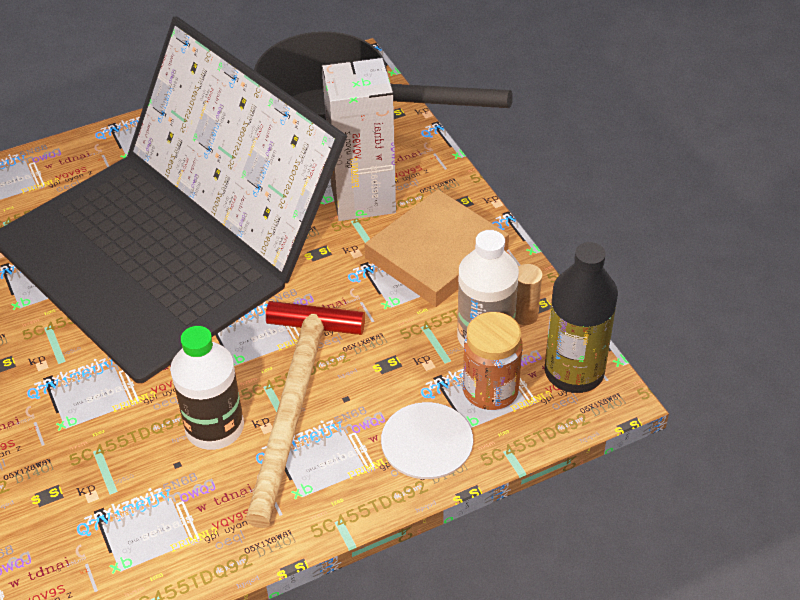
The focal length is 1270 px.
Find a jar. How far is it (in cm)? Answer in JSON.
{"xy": [492, 361], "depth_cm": 130.8}
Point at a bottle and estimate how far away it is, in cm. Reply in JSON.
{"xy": [486, 281], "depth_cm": 134.1}
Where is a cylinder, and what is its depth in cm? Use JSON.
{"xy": [528, 294], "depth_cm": 141.2}
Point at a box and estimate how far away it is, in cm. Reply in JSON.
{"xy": [429, 246], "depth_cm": 149.9}
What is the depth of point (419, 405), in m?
1.37
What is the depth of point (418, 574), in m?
2.28
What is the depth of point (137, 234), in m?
1.54
